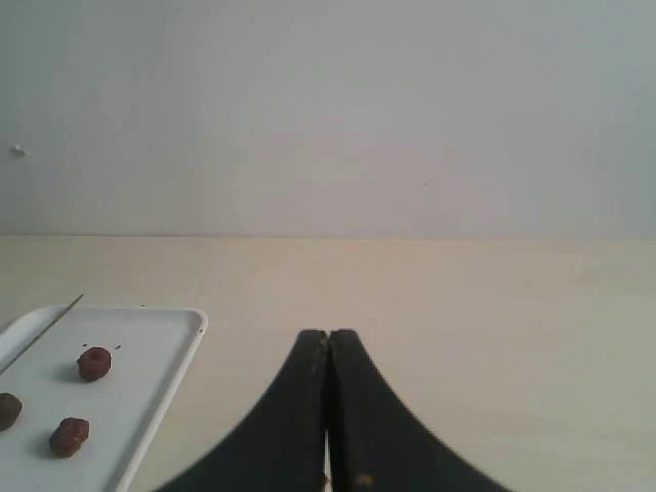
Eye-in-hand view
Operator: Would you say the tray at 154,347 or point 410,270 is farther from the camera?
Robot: point 410,270
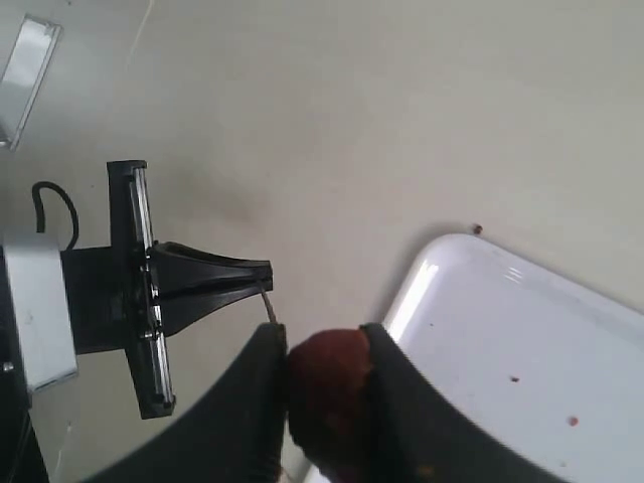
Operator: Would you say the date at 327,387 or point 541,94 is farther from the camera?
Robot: point 541,94
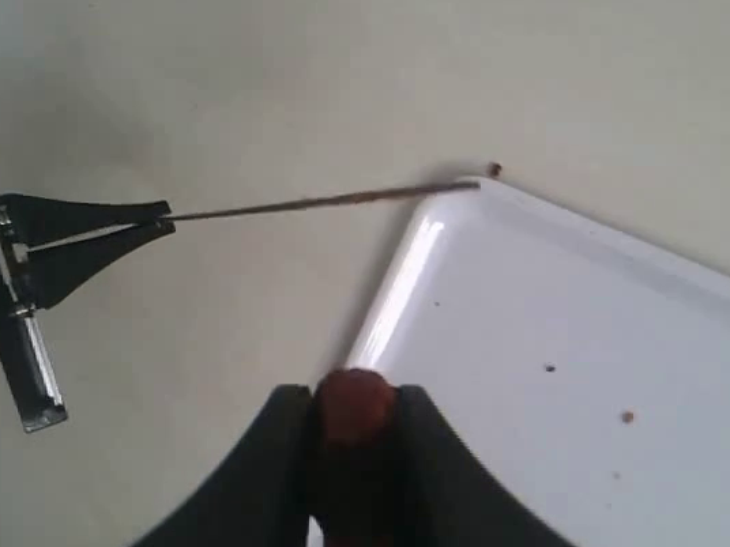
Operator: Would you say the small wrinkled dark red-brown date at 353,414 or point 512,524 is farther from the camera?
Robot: the small wrinkled dark red-brown date at 353,414
